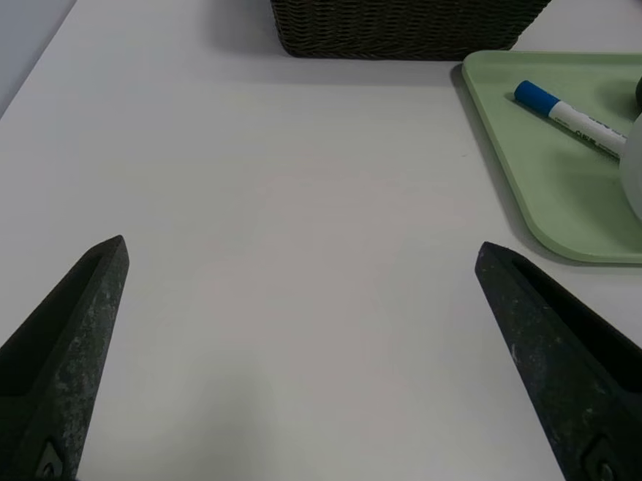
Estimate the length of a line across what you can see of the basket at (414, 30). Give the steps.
True size: about 23.7 cm
Edge pixels: (277, 29), (523, 29)
Size in the image = 523 - 277 = 246 px
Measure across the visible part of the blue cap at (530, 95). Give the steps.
True size: about 3.4 cm
Edge pixels: (517, 87), (551, 107)
Size in the image = sqrt((551 - 517)^2 + (107 - 87)^2) = 39 px
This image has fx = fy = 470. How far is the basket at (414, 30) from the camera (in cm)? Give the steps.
Distance = focal length * true size / size in the image = 470 * 23.7 / 246 = 45.3 cm
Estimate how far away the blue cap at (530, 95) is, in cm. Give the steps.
Distance = focal length * true size / size in the image = 470 * 3.4 / 39 = 41.0 cm
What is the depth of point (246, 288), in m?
0.298
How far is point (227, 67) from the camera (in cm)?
46.3
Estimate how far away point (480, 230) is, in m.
0.329
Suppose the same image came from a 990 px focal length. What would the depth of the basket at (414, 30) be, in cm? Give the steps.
Distance = focal length * true size / size in the image = 990 * 23.7 / 246 = 95.4 cm
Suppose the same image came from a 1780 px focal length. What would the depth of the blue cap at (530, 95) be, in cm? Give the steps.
Distance = focal length * true size / size in the image = 1780 * 3.4 / 39 = 155.2 cm
